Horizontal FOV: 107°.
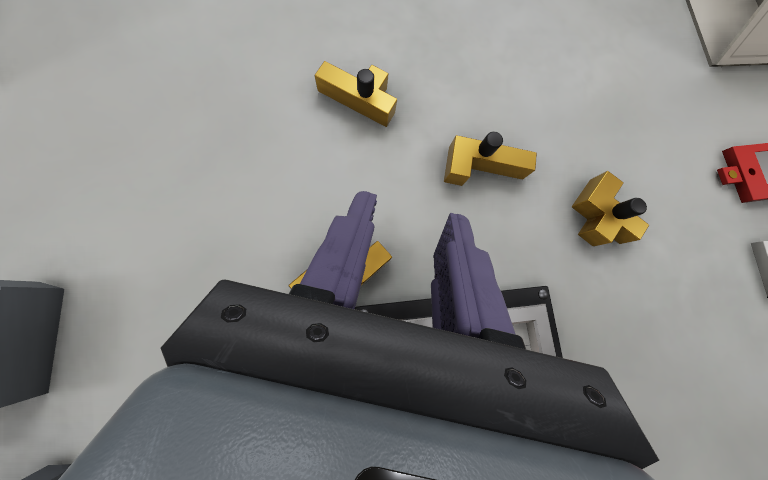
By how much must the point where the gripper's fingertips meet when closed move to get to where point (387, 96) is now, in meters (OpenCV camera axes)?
(-0.009, -0.114, 0.090)

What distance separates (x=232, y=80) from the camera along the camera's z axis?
0.26 metres

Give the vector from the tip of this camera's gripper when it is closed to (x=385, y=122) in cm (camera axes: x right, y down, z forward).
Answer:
(-1.1, -9.6, 10.0)

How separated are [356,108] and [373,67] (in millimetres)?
36

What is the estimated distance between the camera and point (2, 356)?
17.6 centimetres

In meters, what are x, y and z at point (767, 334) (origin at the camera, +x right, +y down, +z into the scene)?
(0.333, 0.082, 0.250)

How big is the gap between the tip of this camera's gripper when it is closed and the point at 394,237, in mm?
88

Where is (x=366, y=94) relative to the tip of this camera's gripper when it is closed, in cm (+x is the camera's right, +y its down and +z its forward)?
(-2.7, -11.2, 8.3)

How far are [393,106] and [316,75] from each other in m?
0.07

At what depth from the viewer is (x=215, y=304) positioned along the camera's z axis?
61mm

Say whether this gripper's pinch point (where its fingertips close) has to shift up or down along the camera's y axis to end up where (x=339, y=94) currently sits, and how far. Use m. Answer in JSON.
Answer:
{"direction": "up", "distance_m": 0.118}

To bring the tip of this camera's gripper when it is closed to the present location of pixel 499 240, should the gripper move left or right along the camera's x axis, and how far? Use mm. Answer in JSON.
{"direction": "right", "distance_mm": 87}

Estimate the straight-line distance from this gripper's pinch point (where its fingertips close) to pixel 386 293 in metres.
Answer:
0.09

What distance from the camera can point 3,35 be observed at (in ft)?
0.82

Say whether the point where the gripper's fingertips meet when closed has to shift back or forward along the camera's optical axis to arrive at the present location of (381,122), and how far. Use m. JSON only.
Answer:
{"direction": "forward", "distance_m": 0.103}

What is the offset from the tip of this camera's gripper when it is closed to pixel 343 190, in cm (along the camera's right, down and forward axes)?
(-4.7, -3.5, 9.3)

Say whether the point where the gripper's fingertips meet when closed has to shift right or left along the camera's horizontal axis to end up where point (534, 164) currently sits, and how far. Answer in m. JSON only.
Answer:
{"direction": "right", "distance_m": 0.114}

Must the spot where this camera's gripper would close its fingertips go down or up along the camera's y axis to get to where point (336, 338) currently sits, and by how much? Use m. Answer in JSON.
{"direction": "down", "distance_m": 0.028}

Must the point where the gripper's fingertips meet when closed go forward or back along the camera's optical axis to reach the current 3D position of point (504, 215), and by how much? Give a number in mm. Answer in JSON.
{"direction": "forward", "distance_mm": 99}

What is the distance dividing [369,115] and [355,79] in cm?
3.0
